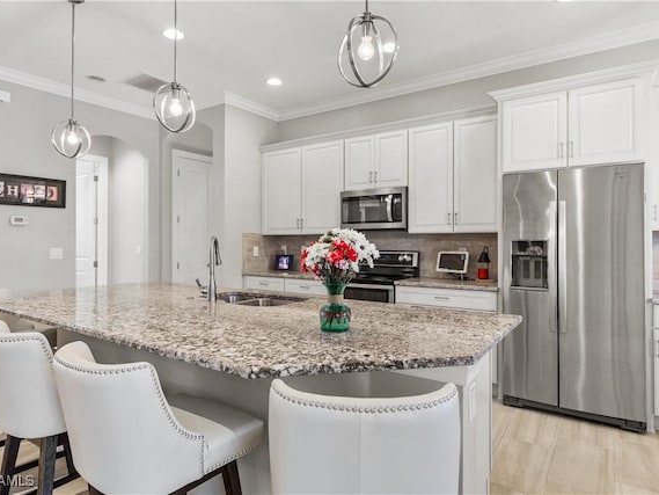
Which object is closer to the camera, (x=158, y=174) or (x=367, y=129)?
(x=367, y=129)

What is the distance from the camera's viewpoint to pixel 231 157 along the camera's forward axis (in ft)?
15.3

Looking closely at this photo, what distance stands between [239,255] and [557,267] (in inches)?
125

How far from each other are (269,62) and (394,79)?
4.10ft

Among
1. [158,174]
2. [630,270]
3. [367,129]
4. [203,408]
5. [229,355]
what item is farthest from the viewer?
[158,174]

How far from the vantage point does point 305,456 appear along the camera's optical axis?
0.98 m

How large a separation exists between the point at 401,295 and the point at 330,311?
2278 mm

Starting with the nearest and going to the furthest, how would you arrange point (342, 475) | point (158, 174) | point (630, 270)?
point (342, 475) → point (630, 270) → point (158, 174)

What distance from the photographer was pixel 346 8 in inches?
115

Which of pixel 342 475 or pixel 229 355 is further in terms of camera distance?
pixel 229 355

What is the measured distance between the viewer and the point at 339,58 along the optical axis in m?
1.80

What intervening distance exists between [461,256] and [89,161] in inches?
199

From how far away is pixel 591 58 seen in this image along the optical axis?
346cm

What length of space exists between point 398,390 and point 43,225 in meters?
4.22

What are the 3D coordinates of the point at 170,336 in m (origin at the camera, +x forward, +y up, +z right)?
(1.51, -0.32, -0.56)

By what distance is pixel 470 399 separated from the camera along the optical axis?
142 cm

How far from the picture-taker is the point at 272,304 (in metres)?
2.73

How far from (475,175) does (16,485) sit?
3.68 meters

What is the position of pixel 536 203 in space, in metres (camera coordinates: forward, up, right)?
(3.14, 0.32, 1.52)

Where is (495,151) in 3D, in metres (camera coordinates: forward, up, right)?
(3.57, 0.80, 1.38)

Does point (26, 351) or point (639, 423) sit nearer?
point (26, 351)

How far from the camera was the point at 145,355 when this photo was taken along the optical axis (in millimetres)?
1992

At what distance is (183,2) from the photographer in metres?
2.84
